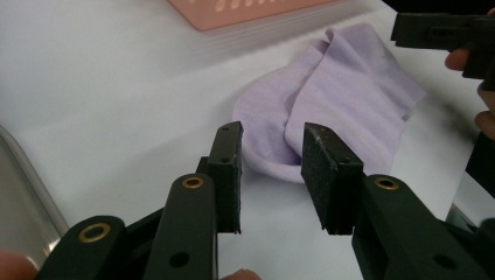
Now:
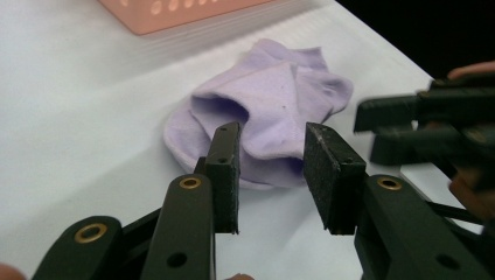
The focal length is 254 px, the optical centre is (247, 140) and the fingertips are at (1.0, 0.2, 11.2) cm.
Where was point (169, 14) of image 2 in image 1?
[230, 12]
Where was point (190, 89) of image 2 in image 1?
[246, 83]
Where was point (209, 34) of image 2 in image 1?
[265, 33]
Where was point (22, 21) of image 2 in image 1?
[100, 16]
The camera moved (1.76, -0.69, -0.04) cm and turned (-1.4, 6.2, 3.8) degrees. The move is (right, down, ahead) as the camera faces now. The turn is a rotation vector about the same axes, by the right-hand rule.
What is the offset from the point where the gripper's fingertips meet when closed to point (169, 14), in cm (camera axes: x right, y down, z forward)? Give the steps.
Same point in image 1: (230, 12)
Lens distortion: small
Corrected for the turn = (230, 12) rotated by (1.4, -6.2, -3.8) degrees = (193, 4)
Shift in x = 193 − 169 = 24 px
Pixels from centre = 193 − 247 = -54 px
Depth = (focal length × move right − pixels from centre × move ahead) / shift = (254 × 1.76 − (-54) × (-0.04)) / 24 = (447.04 − 2.16) / 24 = 444.88 / 24 = 18.5 cm
Right of the camera = (x − centre x) × depth / focal length = (169 − 247) × 18.5 / 254 = -5.7 cm
Down from the camera = (y − centre y) × depth / focal length = (14 − 140) × 18.5 / 254 = -9.2 cm
From the fingertips = (right, down, depth) − fingertips = (-5.7, -9.2, 18.5) − (1.0, 0.2, 11.2) = (-6.7, -9.4, 7.3) cm
Between the fingers? no
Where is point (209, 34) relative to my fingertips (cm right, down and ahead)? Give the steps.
Same point in image 1: (265, 33)
Lens distortion: small
Corrected for the turn = (265, 33) rotated by (1.4, -6.2, -3.8) degrees = (230, 26)
Shift in x = 230 − 209 = 21 px
Pixels from centre = 230 − 247 = -17 px
Depth = (focal length × move right − pixels from centre × move ahead) / shift = (254 × 1.76 − (-17) × (-0.04)) / 21 = (447.04 − 0.68) / 21 = 446.36 / 21 = 21.3 cm
Right of the camera = (x − centre x) × depth / focal length = (209 − 247) × 21.3 / 254 = -3.2 cm
Down from the camera = (y − centre y) × depth / focal length = (34 − 140) × 21.3 / 254 = -8.9 cm
From the fingertips = (right, down, depth) − fingertips = (-3.2, -8.9, 21.3) − (1.0, 0.2, 11.2) = (-4.2, -9.1, 10.1) cm
Between the fingers? no
